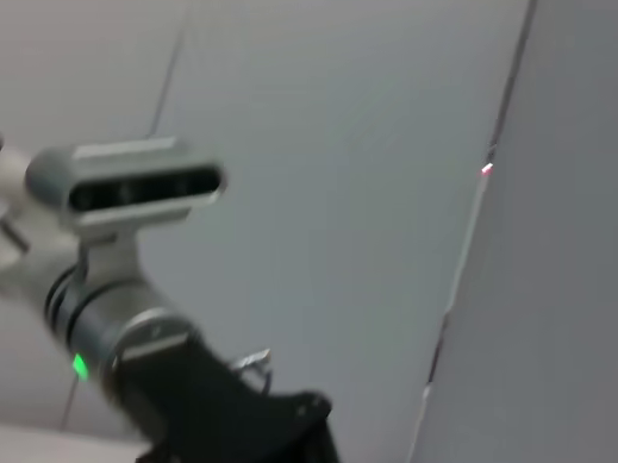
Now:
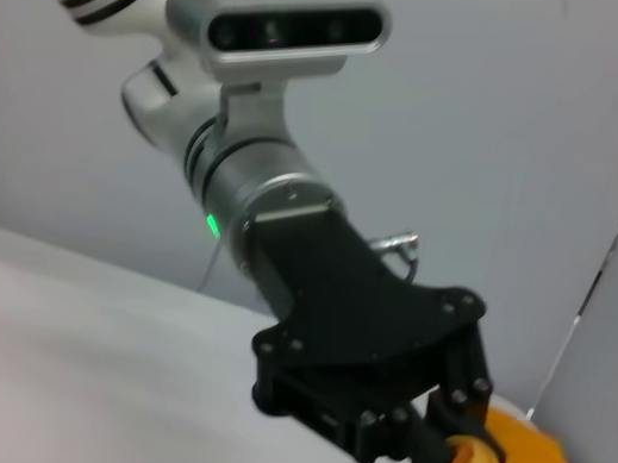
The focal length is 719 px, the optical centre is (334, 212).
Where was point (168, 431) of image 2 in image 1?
out of view
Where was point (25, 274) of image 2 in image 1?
out of view
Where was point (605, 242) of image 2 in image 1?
[436, 322]
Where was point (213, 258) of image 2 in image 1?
[69, 399]
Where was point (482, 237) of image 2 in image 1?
[330, 334]
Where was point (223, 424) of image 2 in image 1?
out of view
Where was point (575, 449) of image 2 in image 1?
out of view
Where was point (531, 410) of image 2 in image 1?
out of view
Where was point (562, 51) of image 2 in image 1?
[373, 162]
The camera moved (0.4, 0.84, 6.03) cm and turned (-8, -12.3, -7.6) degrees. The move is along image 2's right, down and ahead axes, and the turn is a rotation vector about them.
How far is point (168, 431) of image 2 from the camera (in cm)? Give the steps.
In image 1: out of view, so can't triangulate
Estimated depth ~ 49.3 cm
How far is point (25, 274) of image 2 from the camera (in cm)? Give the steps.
In image 1: out of view, so can't triangulate
Estimated depth ~ 62.8 cm
